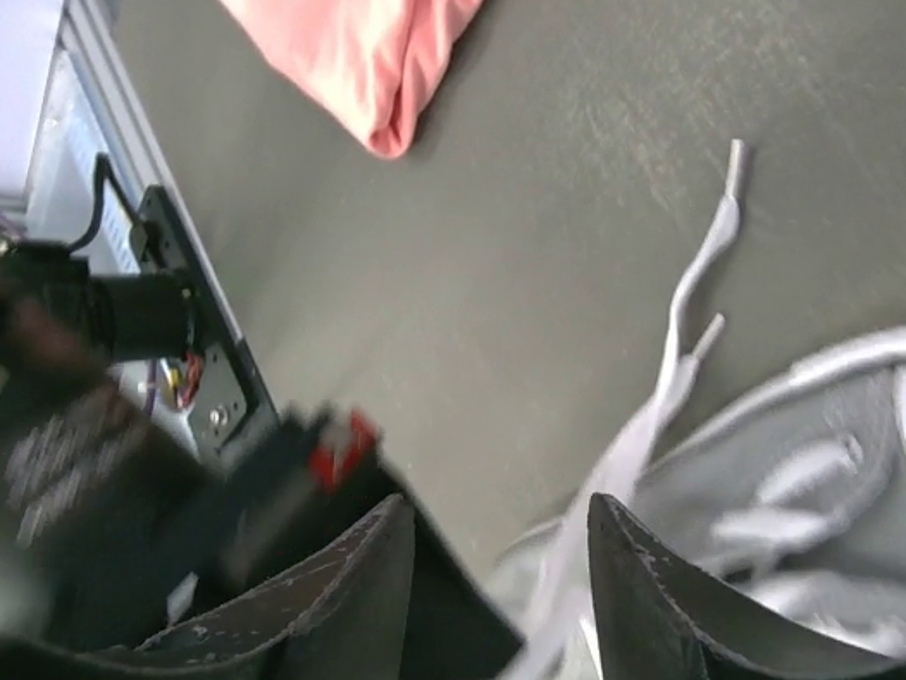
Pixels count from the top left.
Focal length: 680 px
do i go right to grab the pink cloth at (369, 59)? Return a boolean. -> False
If the gripper moves 60 cm in the direction it points, is it still short of the pink cloth, or not? Return a boolean. -> False
